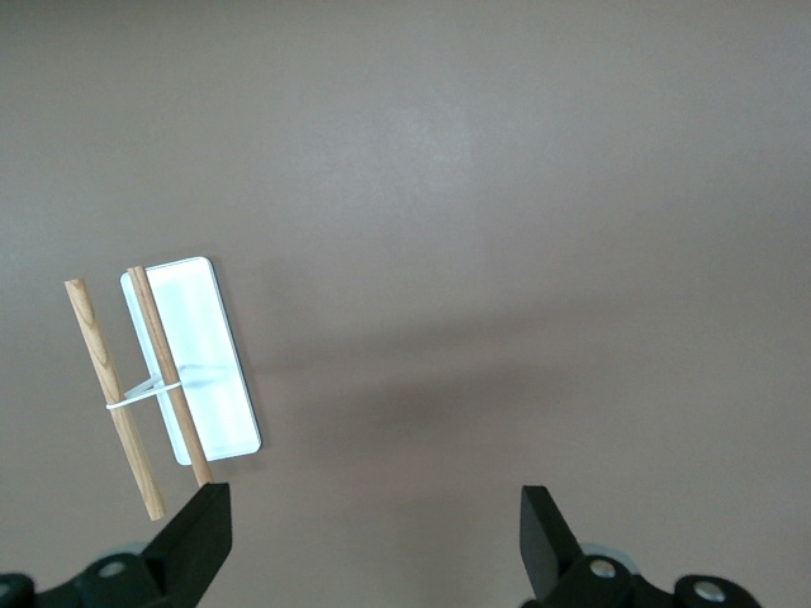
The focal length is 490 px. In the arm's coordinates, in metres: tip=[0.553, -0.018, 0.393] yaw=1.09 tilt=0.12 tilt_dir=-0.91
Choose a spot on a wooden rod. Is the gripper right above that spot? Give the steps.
Wooden rod: pixel (77, 290)
Where the gripper would land: (417, 296)
Error right in the image ≈ -0.296 m
Error up in the image ≈ 0.031 m
Image right, in the arm's axes = (cos(yaw), sin(yaw)) = (cos(1.09), sin(1.09)) = (0.462, 0.887)
Image up, in the arm's axes = (-sin(yaw), cos(yaw)) = (-0.887, 0.462)
Move = error right × image right + error up × image up = -0.296 × (0.462, 0.887) + 0.031 × (-0.887, 0.462) = (-0.164, -0.248) m
Target = tip + move = (0.553, -0.018) + (-0.164, -0.248) = (0.389, -0.266) m
Distance to move = √((-0.164)² + (-0.248)²) = 0.297 m
Lined up (within 0.02 m)? 0.297 ≥ 0.02, so no
